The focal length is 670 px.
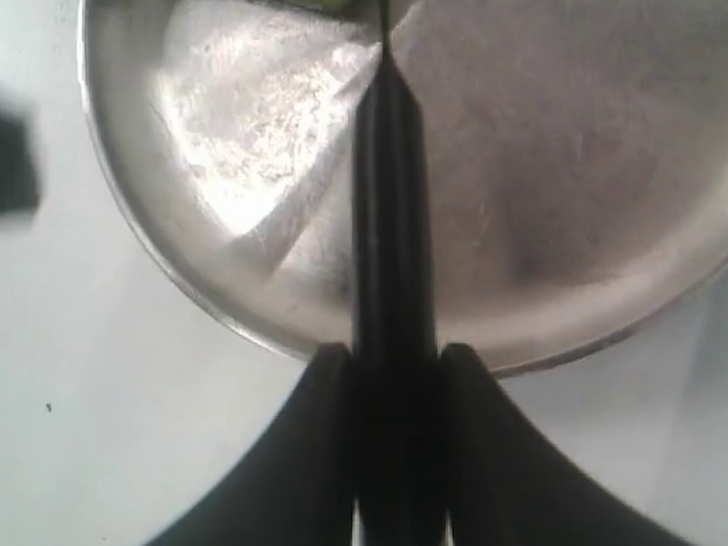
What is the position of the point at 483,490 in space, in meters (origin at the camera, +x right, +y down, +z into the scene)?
(0.014, 0.025, 0.078)

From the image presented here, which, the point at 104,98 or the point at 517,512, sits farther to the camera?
the point at 104,98

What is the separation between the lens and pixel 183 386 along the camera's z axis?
0.822ft

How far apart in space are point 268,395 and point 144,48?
0.435 ft

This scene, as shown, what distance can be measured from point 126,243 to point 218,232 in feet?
0.138

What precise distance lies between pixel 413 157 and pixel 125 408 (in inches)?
7.01

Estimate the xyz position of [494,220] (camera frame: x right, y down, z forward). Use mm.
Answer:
(41, -17, 213)

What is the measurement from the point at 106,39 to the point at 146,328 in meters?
0.106

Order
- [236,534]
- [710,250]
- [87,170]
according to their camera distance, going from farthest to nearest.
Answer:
1. [87,170]
2. [710,250]
3. [236,534]

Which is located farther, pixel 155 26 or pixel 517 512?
pixel 155 26

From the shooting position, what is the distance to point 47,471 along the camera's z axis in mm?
262

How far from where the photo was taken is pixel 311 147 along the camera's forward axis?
0.231 meters

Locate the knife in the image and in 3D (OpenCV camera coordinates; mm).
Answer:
[385,200], at (4, -13, 120)

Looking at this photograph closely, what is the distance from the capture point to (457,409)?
97 mm

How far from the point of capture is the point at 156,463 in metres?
0.250

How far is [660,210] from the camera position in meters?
0.198

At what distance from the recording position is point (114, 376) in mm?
257

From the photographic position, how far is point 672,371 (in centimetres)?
20.5
